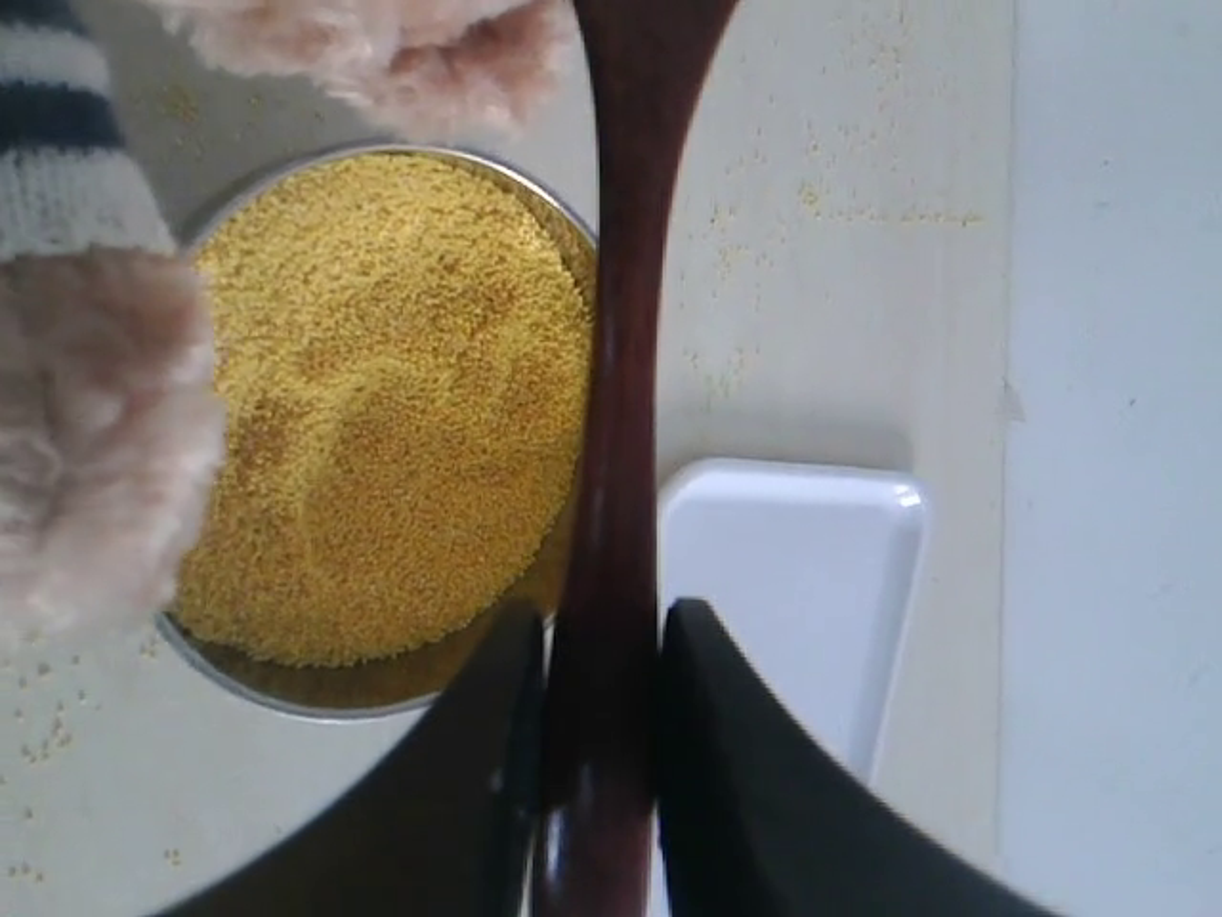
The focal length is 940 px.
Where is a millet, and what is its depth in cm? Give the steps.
Location: (382, 404)
Edge pixels: (365, 707), (402, 150)
Size in pixels = √((402 − 365)² + (707 − 150)²) = 558 px
Physical size ≈ 13.7 cm
Depth = focal length × physical size / size in pixels = 940 × 13.7 / 558 = 23.1 cm
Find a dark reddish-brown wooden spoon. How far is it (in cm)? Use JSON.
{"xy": [623, 383], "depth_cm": 10.6}
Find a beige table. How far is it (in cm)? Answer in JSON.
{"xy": [802, 230], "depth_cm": 40.1}
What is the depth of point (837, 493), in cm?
44.6
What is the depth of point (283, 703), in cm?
21.8
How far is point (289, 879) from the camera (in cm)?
6.2
